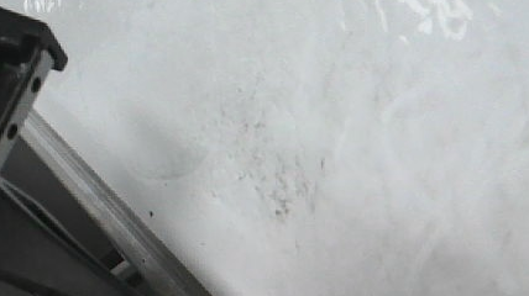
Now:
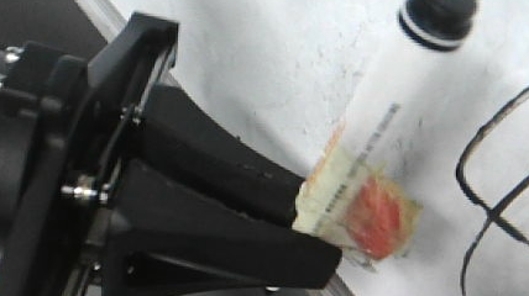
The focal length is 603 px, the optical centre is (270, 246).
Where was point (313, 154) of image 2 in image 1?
[224, 216]
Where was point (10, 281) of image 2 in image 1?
moved
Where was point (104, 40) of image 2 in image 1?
[21, 137]
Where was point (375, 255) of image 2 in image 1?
moved
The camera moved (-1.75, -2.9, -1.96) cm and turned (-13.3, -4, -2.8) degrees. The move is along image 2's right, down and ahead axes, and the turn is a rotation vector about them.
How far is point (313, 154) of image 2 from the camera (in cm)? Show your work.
In image 1: (224, 216)
Lens distortion: small
With the camera's turn undone = (224, 216) rotated by (13.3, 4, 2.8) degrees = (270, 70)
Parallax in y = 70 - 154 = -84 px
Pixels from centre = 70 - 246 = -176 px
Depth = (focal length · move down - pixels from centre · move ahead) / parallax = (603 · (-2.9) - (-176) · (-1.96)) / (-84) = (-1748.7 - 344.96) / (-84) = -2093.66 / (-84) = 24.9 cm
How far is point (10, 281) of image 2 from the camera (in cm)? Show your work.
In image 1: it moved, so can't triangulate
Depth ≈ 15.1 cm
